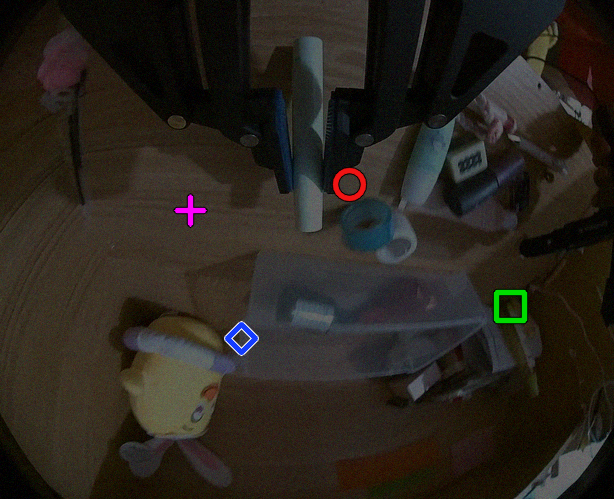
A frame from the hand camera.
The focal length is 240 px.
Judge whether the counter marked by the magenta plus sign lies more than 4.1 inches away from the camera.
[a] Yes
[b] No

a

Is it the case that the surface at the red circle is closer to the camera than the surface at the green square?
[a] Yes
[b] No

a

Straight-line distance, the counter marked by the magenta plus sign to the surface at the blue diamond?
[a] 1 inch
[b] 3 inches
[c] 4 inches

c

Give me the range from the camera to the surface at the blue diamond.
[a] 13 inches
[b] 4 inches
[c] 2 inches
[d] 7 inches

d

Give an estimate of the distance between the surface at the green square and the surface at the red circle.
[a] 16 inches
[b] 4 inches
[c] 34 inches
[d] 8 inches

a

